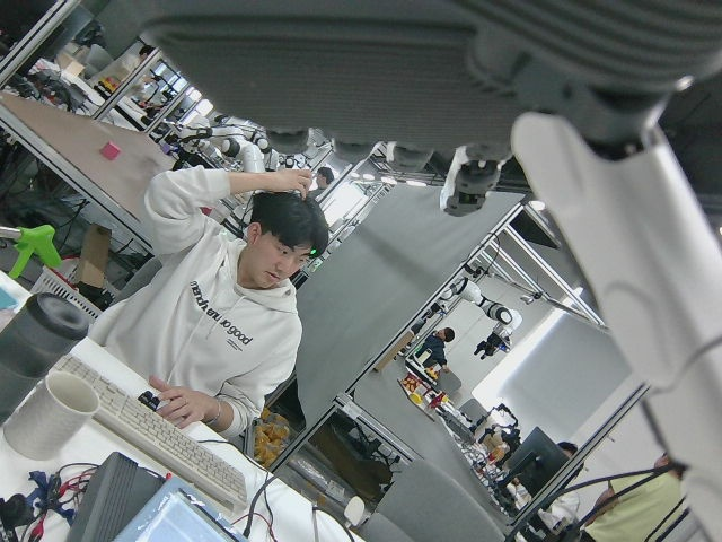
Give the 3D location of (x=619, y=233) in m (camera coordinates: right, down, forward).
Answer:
(0.039, -0.005, 0.078)

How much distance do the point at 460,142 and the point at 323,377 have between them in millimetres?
2579

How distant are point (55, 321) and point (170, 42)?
0.612m

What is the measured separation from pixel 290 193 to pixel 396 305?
4.133 feet

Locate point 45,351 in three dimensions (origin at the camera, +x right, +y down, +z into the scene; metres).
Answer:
(-0.366, 0.096, 0.600)

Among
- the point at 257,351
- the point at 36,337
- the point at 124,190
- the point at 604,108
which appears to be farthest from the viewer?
the point at 124,190

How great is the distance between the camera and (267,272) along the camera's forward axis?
1406mm

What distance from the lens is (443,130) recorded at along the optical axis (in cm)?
9.9

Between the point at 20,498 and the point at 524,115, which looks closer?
the point at 524,115

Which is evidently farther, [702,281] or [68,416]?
[68,416]

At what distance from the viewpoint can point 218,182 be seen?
138.7cm

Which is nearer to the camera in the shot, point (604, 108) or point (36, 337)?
point (604, 108)

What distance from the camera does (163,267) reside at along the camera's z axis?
4.760ft

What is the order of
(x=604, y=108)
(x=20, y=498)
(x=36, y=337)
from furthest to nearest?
(x=20, y=498) > (x=36, y=337) > (x=604, y=108)

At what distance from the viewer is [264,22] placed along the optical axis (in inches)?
3.14

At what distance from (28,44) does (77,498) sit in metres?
1.830

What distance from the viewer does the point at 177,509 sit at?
717mm

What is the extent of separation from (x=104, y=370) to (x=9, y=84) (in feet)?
6.263

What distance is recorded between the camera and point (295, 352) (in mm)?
1558

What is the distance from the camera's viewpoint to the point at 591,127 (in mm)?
76

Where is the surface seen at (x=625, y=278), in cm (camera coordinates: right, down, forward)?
(4.0, 0.1, 7.9)

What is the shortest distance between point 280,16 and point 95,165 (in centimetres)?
246.2

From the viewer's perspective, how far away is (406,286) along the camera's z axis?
8.606 feet
